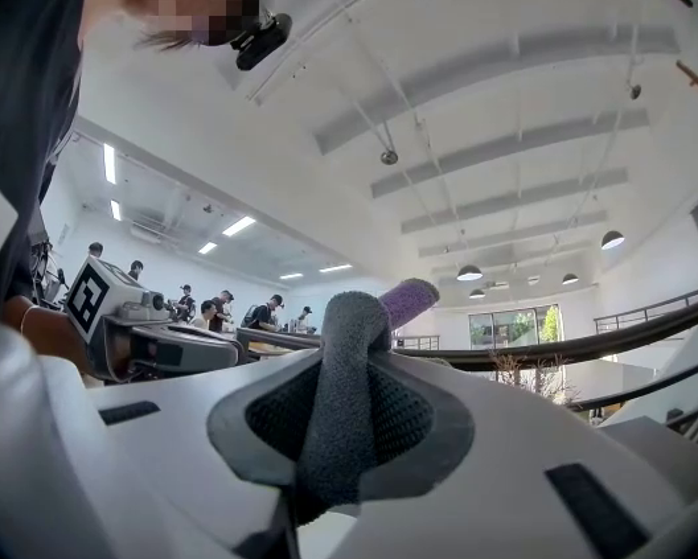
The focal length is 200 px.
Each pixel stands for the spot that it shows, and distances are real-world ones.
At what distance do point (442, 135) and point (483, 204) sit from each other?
83.24 inches

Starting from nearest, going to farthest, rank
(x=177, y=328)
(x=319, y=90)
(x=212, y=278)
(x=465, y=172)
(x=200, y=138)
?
(x=177, y=328)
(x=200, y=138)
(x=319, y=90)
(x=465, y=172)
(x=212, y=278)

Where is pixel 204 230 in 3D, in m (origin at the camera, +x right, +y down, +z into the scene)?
(-4.417, -1.390, 5.163)

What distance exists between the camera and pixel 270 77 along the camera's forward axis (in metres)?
1.349

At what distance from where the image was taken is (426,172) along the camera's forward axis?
10.012 ft

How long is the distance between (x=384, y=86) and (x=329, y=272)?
17.413 feet

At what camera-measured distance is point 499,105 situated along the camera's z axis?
1.662 metres

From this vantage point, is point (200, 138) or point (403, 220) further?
point (403, 220)

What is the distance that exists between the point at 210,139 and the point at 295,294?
6.093 metres

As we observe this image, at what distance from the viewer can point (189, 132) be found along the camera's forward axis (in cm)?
117.0

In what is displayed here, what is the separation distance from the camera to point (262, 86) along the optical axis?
144.6 centimetres

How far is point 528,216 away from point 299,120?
515.7cm

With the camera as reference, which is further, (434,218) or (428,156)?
(434,218)

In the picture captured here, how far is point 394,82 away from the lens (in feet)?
5.074

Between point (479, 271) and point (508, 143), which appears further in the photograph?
point (479, 271)

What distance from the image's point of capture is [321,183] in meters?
2.751

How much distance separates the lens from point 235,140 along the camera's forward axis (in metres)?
1.577

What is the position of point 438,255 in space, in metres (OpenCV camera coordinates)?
(2.616, -0.660, 5.540)

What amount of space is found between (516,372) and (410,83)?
108.91 inches

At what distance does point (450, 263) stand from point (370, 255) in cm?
357.9

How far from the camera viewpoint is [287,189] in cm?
218.3

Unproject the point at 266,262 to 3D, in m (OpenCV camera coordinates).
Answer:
(-2.981, -0.582, 6.874)

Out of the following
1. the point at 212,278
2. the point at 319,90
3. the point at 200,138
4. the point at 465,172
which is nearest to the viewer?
the point at 200,138
